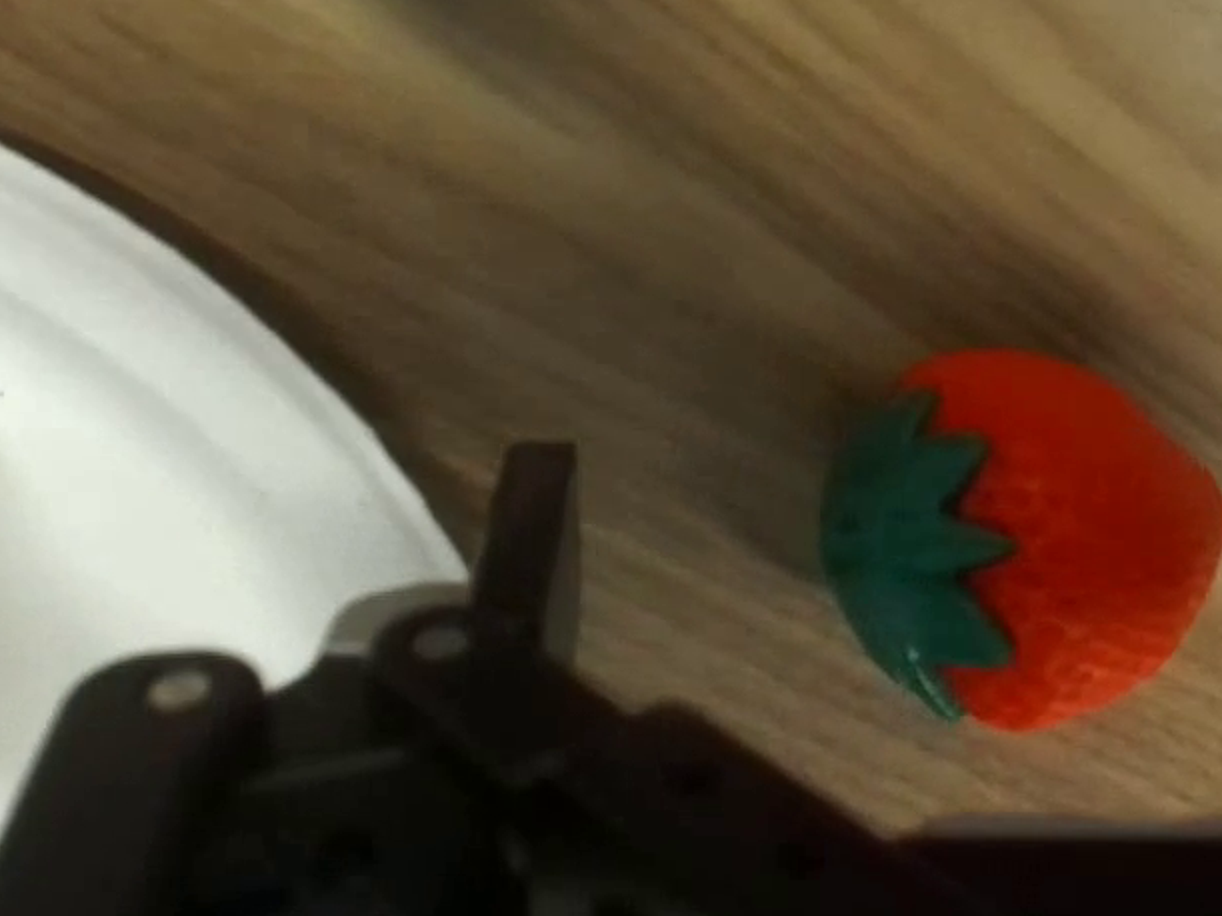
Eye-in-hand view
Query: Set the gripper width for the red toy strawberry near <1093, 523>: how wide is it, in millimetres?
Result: Roughly 44 mm.
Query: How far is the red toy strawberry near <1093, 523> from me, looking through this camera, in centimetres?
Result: Its depth is about 15.9 cm.
